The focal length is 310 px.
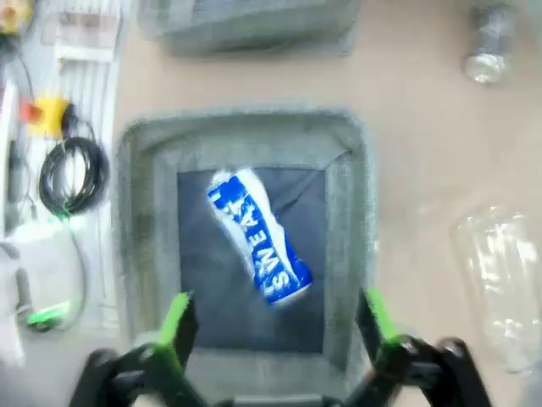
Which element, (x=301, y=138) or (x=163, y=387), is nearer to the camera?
(x=163, y=387)

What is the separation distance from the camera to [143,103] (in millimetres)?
332

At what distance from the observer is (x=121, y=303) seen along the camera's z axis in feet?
1.13

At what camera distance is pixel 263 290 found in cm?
28.1

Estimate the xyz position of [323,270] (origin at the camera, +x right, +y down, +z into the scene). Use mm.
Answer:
(54, 64, 314)

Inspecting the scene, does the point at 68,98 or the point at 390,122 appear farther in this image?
the point at 68,98

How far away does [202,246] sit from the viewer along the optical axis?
32.8 centimetres

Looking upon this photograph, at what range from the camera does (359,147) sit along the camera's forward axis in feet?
0.82

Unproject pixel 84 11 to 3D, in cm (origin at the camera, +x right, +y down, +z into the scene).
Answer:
(-35.8, -38.1, 41.4)

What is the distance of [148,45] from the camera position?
0.33 metres

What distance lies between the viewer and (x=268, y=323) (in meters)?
0.32

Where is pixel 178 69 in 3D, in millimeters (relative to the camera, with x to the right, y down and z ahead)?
(-111, -168, 327)

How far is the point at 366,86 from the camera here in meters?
0.31

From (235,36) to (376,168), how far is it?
198mm

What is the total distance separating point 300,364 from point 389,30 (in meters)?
0.41

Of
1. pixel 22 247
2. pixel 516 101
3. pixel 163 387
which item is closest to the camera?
pixel 163 387

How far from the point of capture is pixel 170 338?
0.333 feet

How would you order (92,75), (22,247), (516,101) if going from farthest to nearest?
(92,75)
(22,247)
(516,101)

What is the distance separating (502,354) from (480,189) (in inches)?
9.21

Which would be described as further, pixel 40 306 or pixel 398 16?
pixel 40 306

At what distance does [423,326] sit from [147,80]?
44.3cm

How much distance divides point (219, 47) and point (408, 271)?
0.32m

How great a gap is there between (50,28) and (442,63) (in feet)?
2.09
